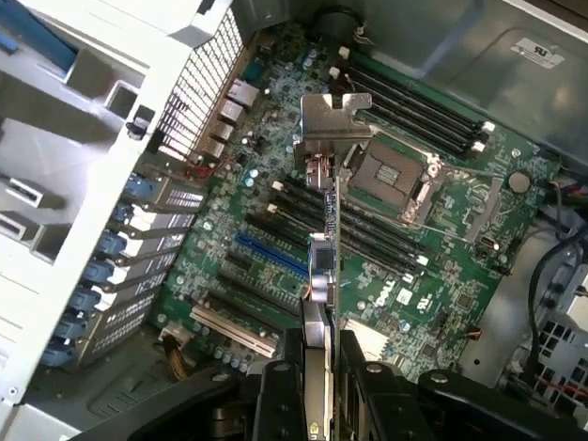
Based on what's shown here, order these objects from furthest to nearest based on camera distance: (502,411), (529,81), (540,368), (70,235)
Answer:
(540,368), (529,81), (70,235), (502,411)

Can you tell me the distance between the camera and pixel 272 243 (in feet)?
1.15

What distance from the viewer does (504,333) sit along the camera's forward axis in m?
0.36

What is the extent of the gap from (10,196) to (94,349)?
0.20 m

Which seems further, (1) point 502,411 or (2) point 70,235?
(2) point 70,235

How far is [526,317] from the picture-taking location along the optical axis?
35.5 centimetres

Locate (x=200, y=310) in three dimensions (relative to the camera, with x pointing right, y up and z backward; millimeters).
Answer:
(-87, -84, -341)

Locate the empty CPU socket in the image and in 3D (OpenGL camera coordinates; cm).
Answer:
[394, 171], at (9.4, 4.6, -34.7)

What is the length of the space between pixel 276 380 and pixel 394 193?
0.28 metres

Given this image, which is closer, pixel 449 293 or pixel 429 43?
pixel 429 43

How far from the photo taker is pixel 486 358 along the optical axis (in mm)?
359

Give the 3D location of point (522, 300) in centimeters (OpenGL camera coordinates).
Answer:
(22.2, -7.7, -35.5)

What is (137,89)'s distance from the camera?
1.093 feet

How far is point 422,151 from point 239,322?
0.23m

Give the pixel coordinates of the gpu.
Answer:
[327,233]

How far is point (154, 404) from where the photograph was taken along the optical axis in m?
0.09

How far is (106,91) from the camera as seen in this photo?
36.6cm

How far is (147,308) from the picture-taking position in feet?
1.13

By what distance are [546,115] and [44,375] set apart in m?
0.41
